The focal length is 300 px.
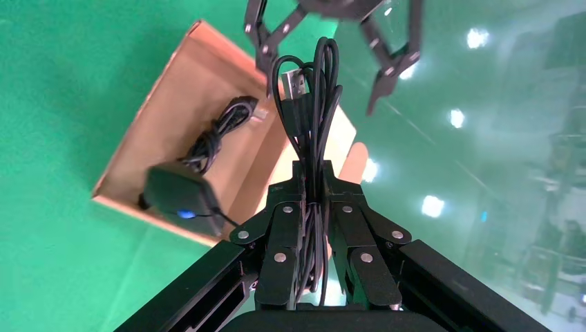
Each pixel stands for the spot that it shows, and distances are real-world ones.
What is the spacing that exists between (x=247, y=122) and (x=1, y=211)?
0.292 metres

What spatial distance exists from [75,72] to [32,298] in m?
0.252

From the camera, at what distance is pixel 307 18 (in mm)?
496

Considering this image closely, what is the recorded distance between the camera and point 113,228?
1.195ft

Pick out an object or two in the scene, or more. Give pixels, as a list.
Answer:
- mouse (181, 198)

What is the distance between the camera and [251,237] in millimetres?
100

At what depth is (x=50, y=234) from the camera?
33.0 cm

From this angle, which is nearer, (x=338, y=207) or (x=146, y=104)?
(x=338, y=207)

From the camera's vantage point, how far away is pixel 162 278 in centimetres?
40.1

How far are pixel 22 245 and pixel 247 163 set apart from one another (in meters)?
0.274

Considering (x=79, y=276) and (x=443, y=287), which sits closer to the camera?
(x=443, y=287)

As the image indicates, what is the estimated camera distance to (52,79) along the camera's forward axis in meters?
0.320

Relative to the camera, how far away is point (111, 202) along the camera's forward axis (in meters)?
0.339

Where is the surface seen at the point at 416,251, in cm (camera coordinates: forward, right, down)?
(9.3, 3.8, 2.5)

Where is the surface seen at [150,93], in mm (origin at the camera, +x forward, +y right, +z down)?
(346, -166, -88)

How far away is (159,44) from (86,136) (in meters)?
0.142

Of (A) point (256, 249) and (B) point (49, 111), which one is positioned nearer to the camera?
(A) point (256, 249)

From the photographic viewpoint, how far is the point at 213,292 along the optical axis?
87mm
